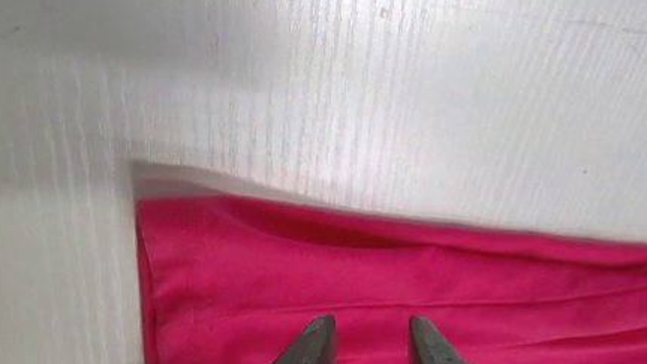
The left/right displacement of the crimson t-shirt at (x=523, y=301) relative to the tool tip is 0.071 m to the right.
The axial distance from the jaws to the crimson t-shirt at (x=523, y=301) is 0.069 m.
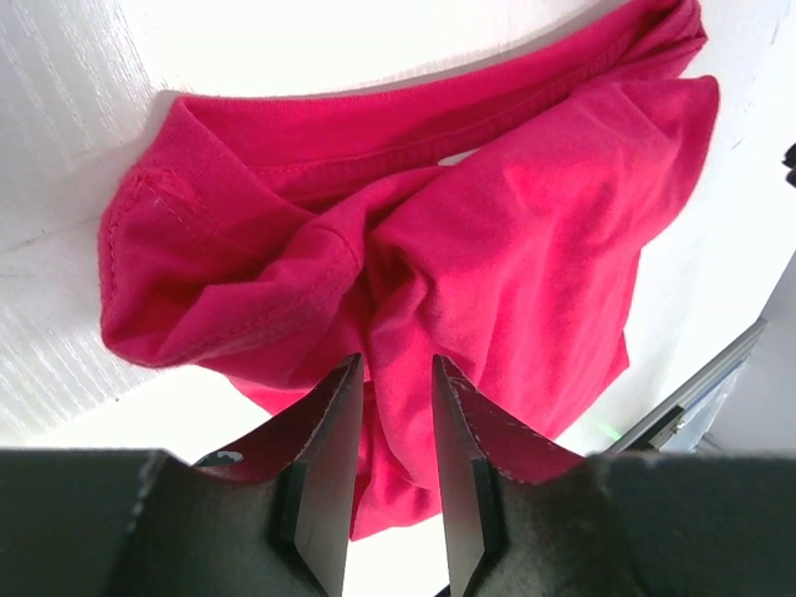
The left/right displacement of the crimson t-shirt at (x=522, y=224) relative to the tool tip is 0.038 m to the right.
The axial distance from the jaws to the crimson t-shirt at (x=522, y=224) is 0.030 m.
